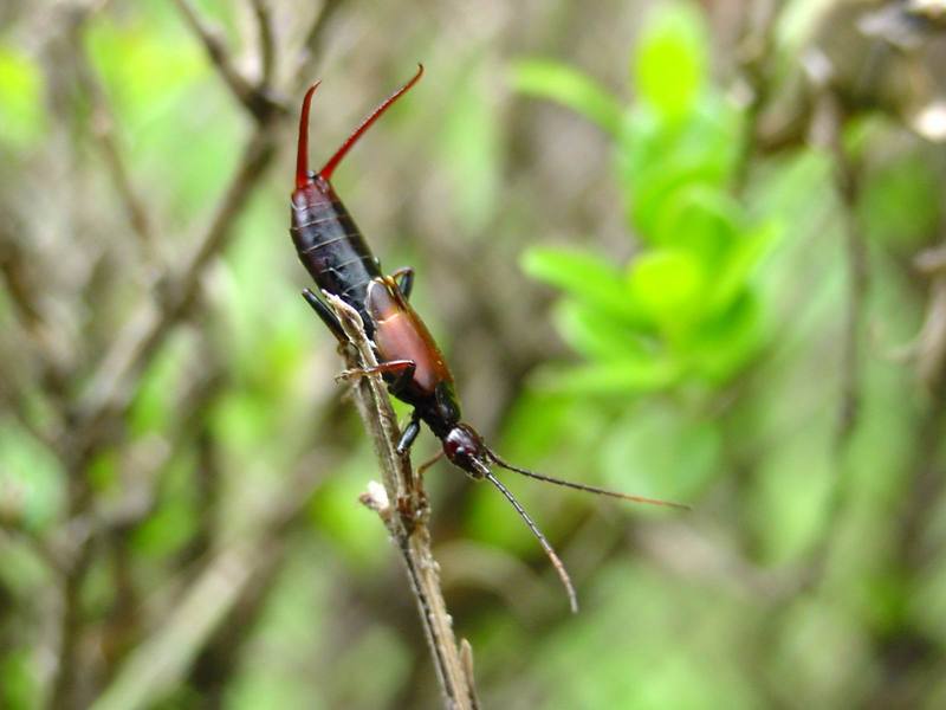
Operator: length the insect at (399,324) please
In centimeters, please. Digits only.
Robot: 1.9
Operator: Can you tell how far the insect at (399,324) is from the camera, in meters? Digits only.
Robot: 0.054
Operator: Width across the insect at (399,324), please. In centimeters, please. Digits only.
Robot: 0.3
